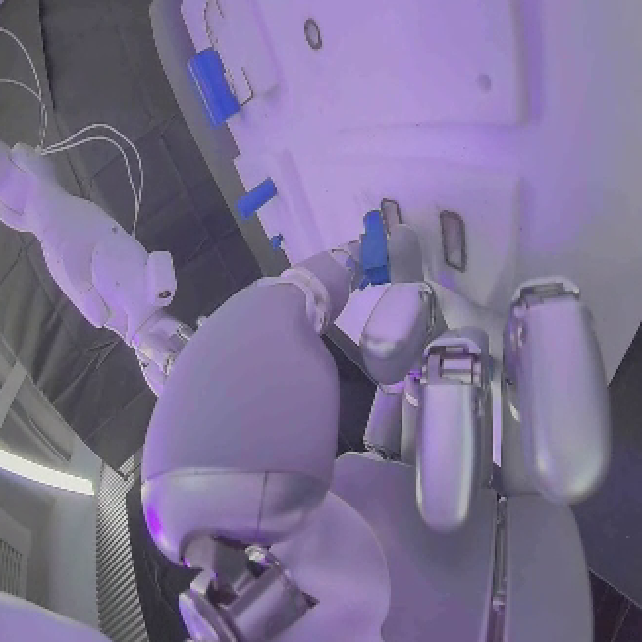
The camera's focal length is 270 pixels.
Pixel (462, 262) has a depth from the camera of ten centimetres.
From where the picture was taken, pixel (438, 156) is about nine centimetres away.
Of the two, pixel (393, 197) and pixel (589, 240), the farther is pixel (393, 197).
Of pixel (301, 175) and pixel (279, 61), the lower depth value goes to pixel (279, 61).
From where the picture was taken, pixel (591, 244) is about five centimetres away.
